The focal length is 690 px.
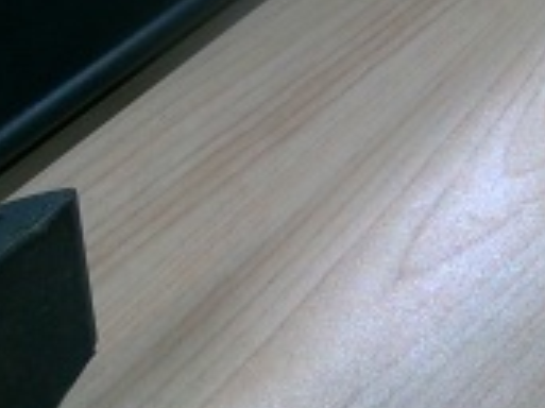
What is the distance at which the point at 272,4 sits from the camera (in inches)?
10.04

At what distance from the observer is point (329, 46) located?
0.235 metres

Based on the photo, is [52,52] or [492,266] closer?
[492,266]

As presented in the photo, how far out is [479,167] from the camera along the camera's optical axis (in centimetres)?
19.1

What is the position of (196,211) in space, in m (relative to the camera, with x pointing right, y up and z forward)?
(-0.022, -0.002, 0.210)

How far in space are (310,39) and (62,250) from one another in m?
0.167

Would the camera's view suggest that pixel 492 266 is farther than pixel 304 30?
No

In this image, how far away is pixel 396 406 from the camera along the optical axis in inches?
6.36

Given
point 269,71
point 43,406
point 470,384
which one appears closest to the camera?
point 43,406

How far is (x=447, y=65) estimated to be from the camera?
216 millimetres

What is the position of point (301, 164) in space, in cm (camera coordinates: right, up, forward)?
(0.9, 1.2, 20.9)

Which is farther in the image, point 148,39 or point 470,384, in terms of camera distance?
point 148,39

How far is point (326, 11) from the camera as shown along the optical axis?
9.68 inches

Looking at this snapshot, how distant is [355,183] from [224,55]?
77 mm

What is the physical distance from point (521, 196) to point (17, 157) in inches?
6.28

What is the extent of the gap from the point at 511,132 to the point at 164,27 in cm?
12.2

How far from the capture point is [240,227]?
7.95 inches

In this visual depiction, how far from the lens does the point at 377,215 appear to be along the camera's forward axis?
7.56 inches

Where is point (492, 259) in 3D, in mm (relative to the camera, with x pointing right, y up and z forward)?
(57, -14, 175)

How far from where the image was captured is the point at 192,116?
0.233 metres

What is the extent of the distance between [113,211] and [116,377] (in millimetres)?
54

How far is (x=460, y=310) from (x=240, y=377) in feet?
0.188

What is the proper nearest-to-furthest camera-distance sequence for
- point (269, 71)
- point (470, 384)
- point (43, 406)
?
point (43, 406) → point (470, 384) → point (269, 71)
